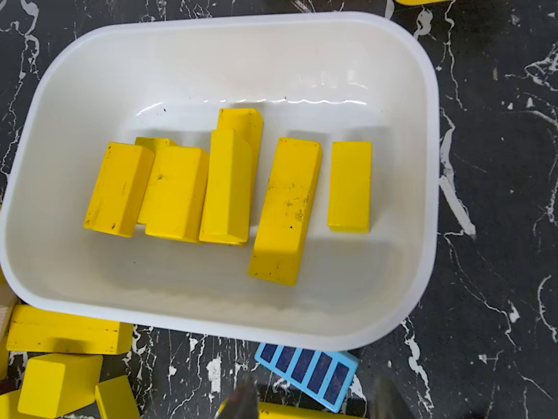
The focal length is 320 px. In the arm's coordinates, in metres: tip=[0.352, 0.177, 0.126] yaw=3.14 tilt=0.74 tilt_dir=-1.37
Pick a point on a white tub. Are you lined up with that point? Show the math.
White tub: at (219, 22)
Going straight down, the gripper lands at: (348, 348)
Error right in the picture ≈ -0.067 m
Error up in the picture ≈ 0.171 m
Picture right, in the arm's axes = (cos(yaw), sin(yaw)) = (cos(3.14), sin(3.14)) = (-1.000, 0.002)
Picture up, in the arm's axes = (-sin(yaw), cos(yaw)) = (-0.002, -1.000)
Move = error right × picture right + error up × picture up = -0.067 × (-1.000, 0.002) + 0.171 × (-0.002, -1.000) = (0.067, -0.171) m
Goal = tip + move = (0.352, 0.177) + (0.067, -0.171) = (0.419, 0.006) m
Distance to move = √(0.067² + (-0.171)²) = 0.184 m
Lined up (within 0.02 m)? 0.184 ≥ 0.02, so no
